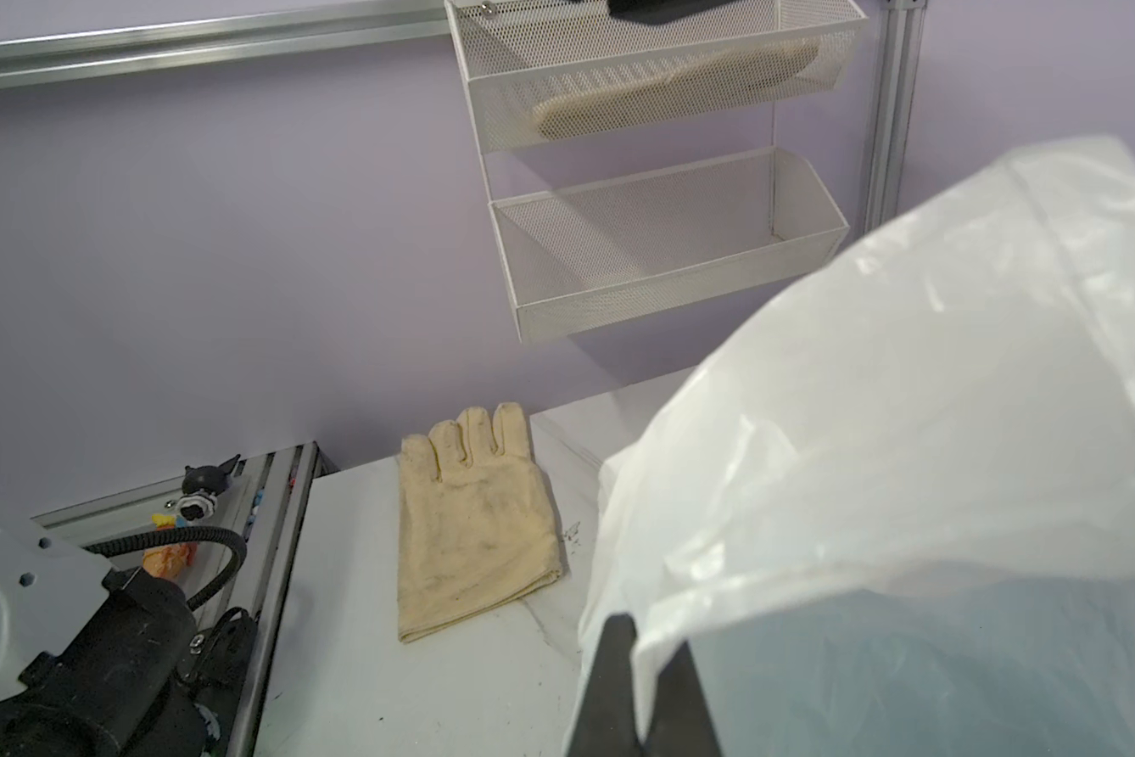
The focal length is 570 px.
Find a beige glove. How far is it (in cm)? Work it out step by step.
Position in the image: (478, 548)
Endpoints: (400, 537), (546, 492)
Size in the image = √((546 - 400)² + (537 - 492)²) = 153 px
True size ≈ 13.6 cm
Distance = focal length · true size / size in the image = 570 · 13.6 / 153 = 50.7 cm
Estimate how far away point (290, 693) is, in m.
0.415
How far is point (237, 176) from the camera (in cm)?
51.1
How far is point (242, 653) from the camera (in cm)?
42.4
